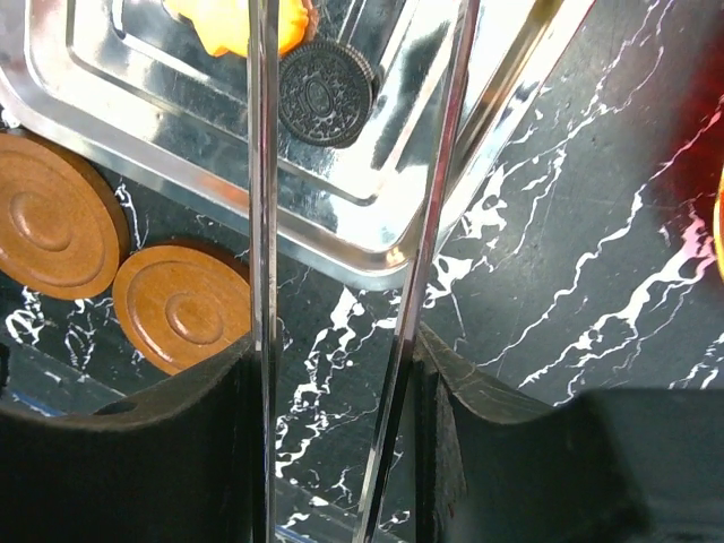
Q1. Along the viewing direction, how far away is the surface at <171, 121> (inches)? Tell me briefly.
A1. The camera sees the surface at <171, 121> at a depth of 9.2 in.

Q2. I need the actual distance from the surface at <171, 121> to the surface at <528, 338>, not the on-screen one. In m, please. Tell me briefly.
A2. The distance separating the surface at <171, 121> and the surface at <528, 338> is roughly 0.232 m.

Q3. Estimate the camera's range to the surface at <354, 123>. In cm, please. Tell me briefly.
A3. Seen from the camera, the surface at <354, 123> lies at a depth of 20.5 cm.

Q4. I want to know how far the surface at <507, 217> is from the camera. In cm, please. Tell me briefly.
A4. The surface at <507, 217> lies at roughly 22.7 cm from the camera.

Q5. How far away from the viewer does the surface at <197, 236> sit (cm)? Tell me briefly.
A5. Looking through the camera, the surface at <197, 236> is about 26.6 cm away.

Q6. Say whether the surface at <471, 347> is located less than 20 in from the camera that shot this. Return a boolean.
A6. true

